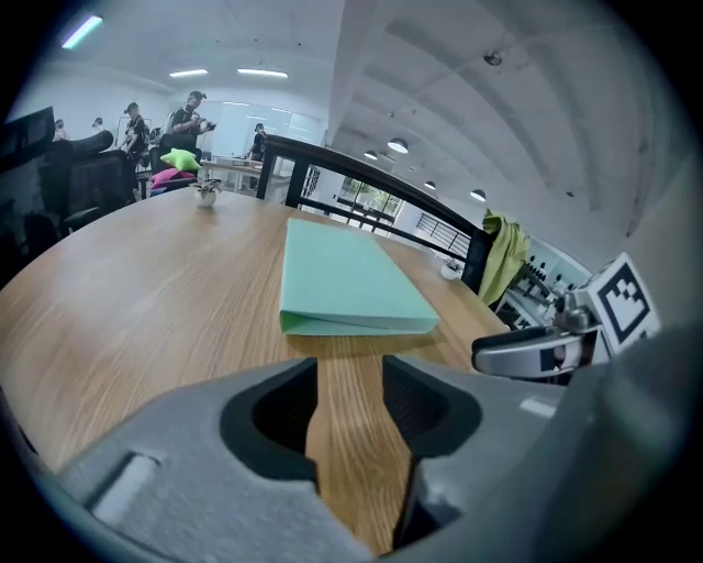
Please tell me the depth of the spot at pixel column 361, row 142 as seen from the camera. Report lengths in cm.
524.5 centimetres.
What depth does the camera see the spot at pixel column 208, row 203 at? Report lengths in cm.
35.0 centimetres.
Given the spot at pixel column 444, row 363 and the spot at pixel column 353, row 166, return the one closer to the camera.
The spot at pixel column 444, row 363.
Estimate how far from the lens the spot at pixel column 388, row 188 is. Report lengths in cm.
71.9 centimetres.
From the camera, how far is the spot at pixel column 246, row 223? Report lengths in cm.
36.3 centimetres.
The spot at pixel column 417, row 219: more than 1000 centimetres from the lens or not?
No.
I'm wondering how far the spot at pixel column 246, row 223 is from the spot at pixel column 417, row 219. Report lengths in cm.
842.5 centimetres.
